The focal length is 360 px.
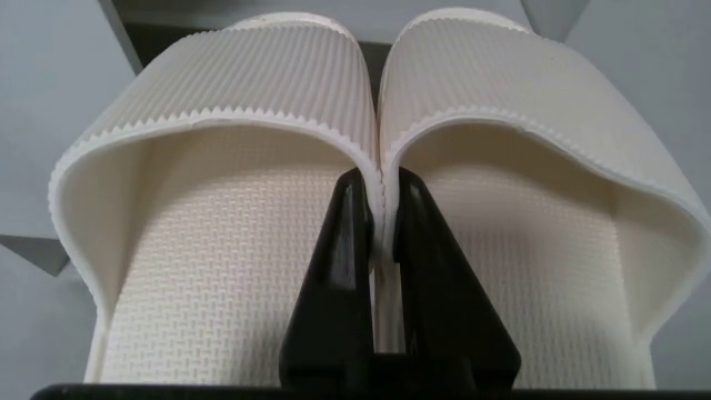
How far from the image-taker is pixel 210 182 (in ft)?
0.530

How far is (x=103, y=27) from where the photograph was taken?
0.165m

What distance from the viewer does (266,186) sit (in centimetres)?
16.0

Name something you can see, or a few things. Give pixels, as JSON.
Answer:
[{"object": "white slippers", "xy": [222, 222]}]

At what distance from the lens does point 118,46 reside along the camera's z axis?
172mm

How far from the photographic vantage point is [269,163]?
16.0 cm

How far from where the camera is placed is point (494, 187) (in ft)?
0.484
